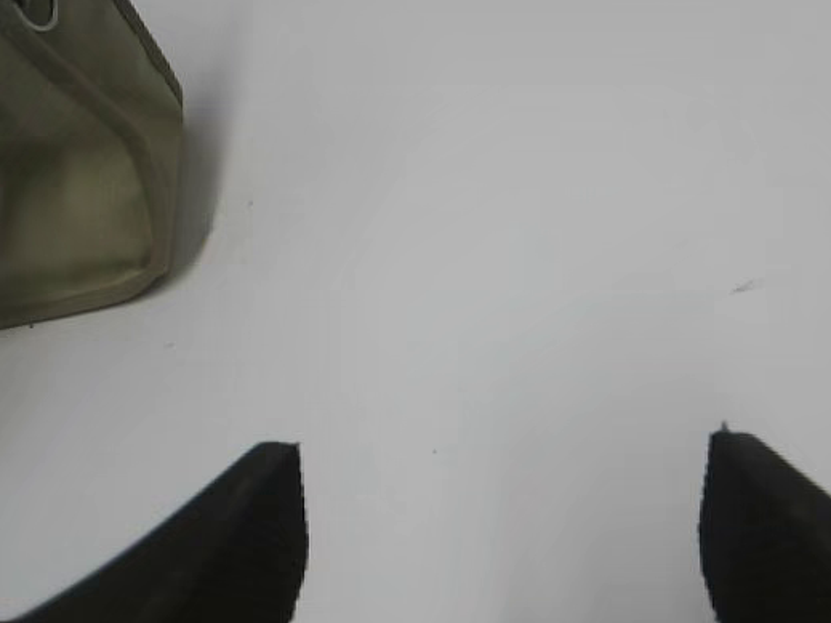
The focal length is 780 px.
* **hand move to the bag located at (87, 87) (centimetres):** left: 17.7, up: 3.0, forward: 26.5
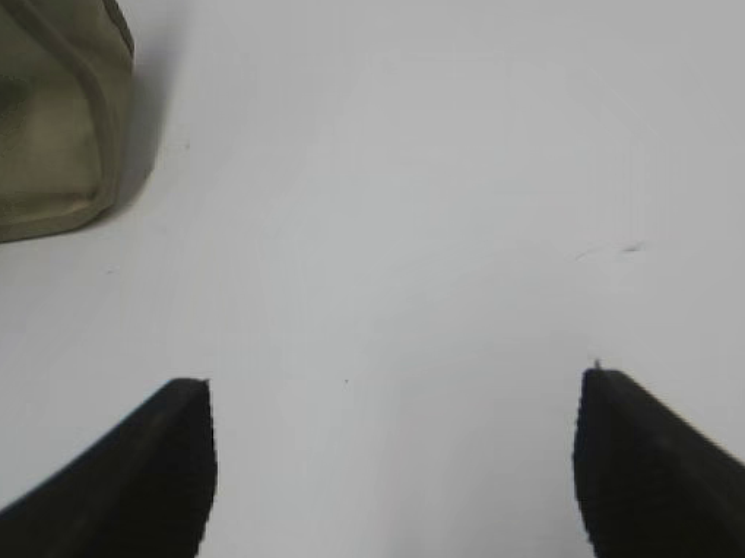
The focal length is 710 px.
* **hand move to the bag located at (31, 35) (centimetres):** left: 16.8, up: 3.8, forward: 26.6
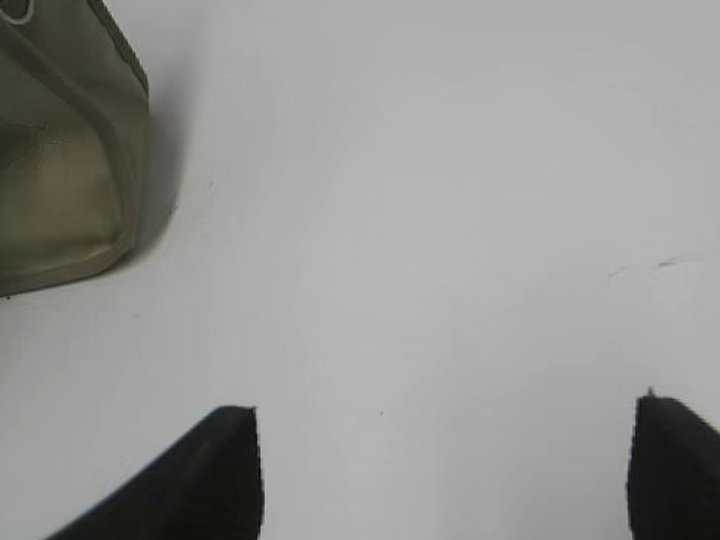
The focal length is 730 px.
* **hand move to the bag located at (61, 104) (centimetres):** left: 18.2, up: 1.6, forward: 27.3
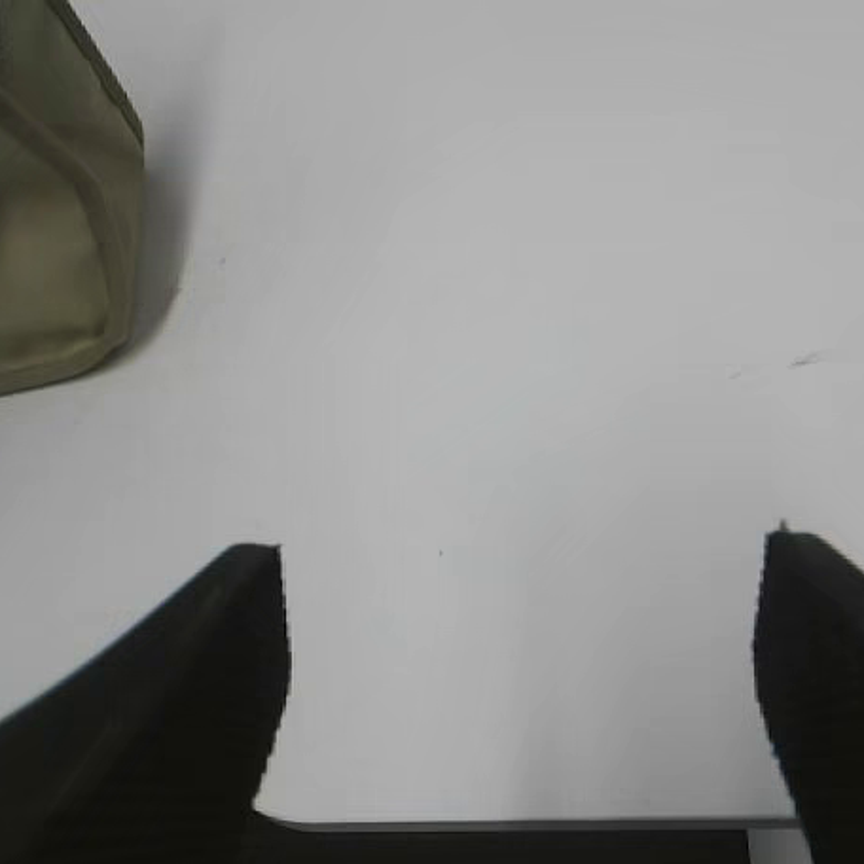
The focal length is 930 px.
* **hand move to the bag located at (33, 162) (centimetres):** left: 18.3, up: 1.5, forward: 27.3
